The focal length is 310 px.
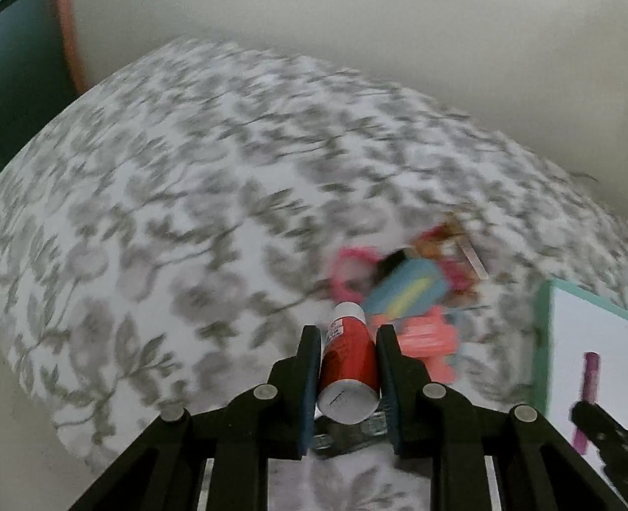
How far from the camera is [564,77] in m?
0.33

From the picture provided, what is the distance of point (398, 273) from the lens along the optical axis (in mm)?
243

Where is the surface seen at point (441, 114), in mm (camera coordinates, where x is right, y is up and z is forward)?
(222, 254, 470)

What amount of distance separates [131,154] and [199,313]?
11.04 inches

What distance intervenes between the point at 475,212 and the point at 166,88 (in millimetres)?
576

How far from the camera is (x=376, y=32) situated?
1.483 feet

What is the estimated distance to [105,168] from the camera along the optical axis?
361 mm

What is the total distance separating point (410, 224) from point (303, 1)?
0.51 meters

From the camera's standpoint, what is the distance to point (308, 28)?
50.0 cm

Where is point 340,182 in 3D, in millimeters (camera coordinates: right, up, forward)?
(32, 88, 361)

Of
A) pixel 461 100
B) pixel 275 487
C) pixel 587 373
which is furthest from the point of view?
pixel 461 100

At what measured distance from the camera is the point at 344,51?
0.51 metres

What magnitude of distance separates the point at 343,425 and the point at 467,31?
1.936 ft

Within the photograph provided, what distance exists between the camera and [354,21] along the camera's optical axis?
0.45 meters

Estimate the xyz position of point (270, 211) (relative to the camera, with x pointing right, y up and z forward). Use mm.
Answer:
(-48, 48, 332)

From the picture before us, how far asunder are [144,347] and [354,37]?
599 millimetres

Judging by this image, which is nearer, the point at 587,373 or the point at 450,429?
the point at 450,429

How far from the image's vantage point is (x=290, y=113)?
434 millimetres

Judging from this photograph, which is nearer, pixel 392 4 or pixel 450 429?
pixel 450 429

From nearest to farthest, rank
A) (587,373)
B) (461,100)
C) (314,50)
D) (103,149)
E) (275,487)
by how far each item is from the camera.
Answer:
(275,487)
(587,373)
(103,149)
(461,100)
(314,50)

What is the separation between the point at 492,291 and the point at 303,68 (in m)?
0.52

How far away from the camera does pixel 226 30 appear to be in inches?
22.32

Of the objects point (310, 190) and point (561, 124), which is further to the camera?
point (561, 124)
